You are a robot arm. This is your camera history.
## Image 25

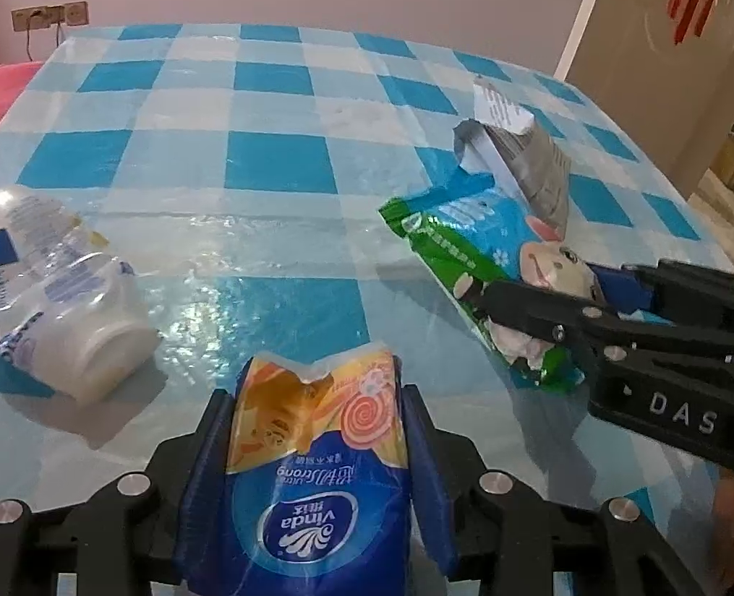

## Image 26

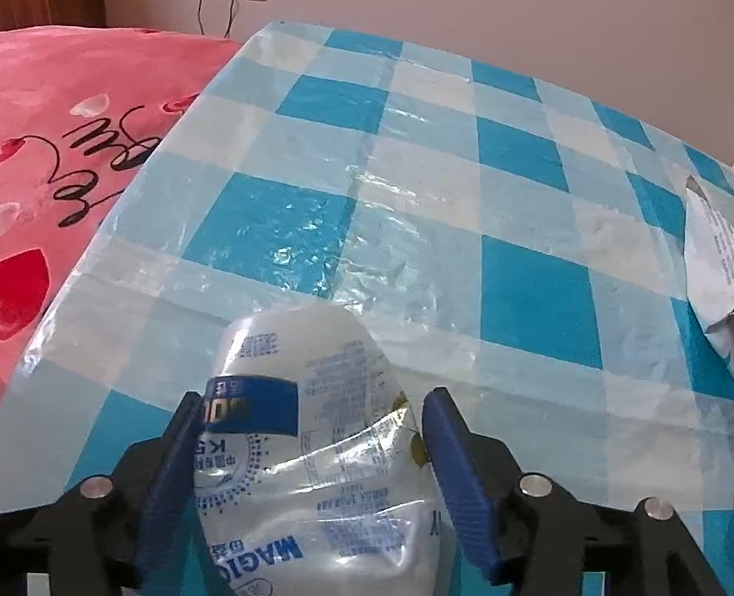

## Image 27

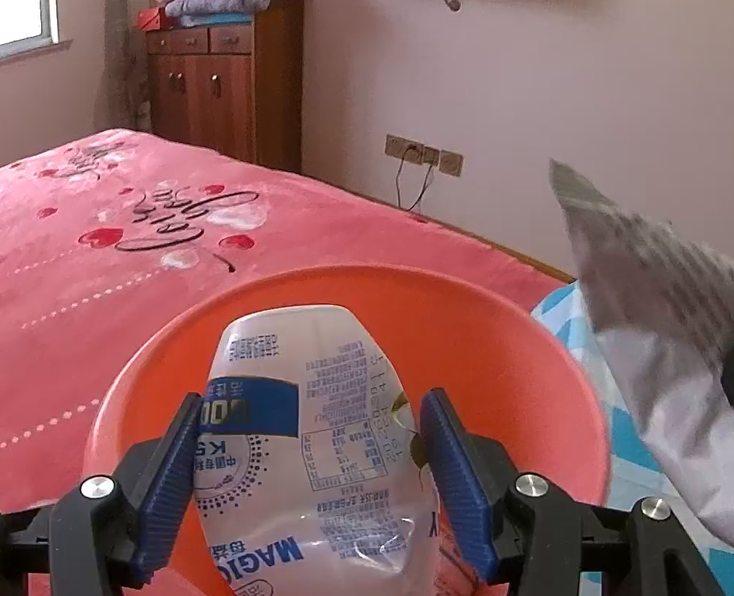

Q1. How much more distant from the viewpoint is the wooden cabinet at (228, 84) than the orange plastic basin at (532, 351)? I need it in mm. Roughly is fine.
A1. 1473 millimeters

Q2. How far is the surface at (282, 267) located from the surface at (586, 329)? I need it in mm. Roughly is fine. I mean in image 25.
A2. 116 millimeters

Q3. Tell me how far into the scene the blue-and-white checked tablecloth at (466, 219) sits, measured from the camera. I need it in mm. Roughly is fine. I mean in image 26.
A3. 193 millimeters

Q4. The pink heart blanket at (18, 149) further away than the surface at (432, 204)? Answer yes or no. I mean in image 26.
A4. yes

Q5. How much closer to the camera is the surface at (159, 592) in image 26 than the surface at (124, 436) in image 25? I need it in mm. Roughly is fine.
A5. 29 millimeters

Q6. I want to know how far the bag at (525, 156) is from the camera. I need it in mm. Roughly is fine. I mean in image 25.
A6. 218 millimeters

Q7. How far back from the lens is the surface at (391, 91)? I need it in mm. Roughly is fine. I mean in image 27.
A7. 1619 millimeters

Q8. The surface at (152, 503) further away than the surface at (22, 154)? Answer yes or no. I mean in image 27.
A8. no

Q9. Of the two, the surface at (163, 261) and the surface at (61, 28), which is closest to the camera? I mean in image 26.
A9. the surface at (163, 261)

